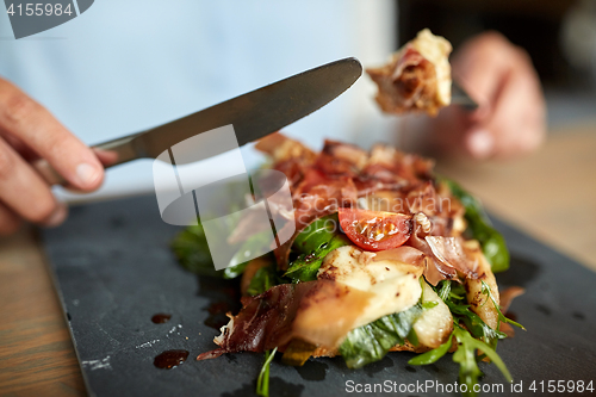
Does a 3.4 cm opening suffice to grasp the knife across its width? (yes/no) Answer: yes
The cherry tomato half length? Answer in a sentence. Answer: Measured end to end, the cherry tomato half is approximately 2.9 cm.
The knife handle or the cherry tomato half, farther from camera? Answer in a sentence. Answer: Of the pair the knife handle and the cherry tomato half, the one farther out is the knife handle.
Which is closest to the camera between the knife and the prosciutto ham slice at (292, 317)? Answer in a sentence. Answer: Of the knife and the prosciutto ham slice at (292, 317), the one in front from the camera's view is the prosciutto ham slice.
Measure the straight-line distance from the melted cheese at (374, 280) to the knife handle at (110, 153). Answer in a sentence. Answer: The distance of the melted cheese at (374, 280) from the knife handle at (110, 153) is about 14.5 cm.
